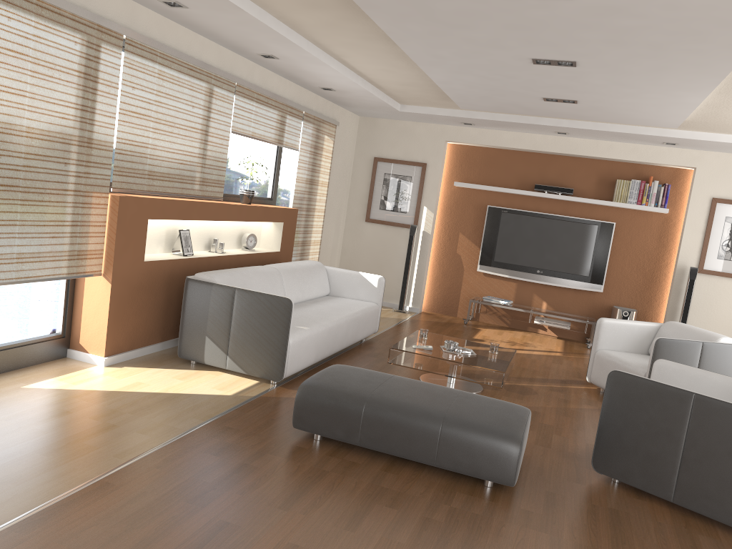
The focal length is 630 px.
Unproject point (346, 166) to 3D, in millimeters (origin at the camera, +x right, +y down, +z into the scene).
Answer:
(-264, -1452, 8498)

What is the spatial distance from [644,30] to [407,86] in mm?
3281

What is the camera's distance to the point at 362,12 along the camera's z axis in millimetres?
4076

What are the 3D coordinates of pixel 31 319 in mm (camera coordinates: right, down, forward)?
(-2238, 303, 4237)

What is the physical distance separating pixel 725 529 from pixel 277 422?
2.51 meters

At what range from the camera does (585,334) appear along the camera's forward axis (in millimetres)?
8132

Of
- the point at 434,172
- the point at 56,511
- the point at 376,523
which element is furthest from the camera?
the point at 434,172

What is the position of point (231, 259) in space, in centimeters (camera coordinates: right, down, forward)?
(-125, -14, 588)

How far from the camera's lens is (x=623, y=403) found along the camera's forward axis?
3558mm

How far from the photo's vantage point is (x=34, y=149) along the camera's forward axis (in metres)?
3.71

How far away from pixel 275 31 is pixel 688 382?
3657mm

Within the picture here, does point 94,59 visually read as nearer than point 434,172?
Yes

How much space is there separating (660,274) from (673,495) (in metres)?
4.99

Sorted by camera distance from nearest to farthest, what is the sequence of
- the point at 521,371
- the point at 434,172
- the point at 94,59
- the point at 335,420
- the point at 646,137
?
the point at 335,420 < the point at 94,59 < the point at 521,371 < the point at 646,137 < the point at 434,172

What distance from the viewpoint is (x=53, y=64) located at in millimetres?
3728

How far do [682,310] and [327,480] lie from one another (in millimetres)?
5690

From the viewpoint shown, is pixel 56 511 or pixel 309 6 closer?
pixel 56 511

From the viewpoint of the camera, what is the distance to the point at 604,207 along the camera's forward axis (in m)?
7.96

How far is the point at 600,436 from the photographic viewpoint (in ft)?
12.0

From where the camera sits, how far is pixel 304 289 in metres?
6.05

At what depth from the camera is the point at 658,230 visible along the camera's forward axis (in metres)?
7.78

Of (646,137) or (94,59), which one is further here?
(646,137)

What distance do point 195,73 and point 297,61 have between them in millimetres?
934
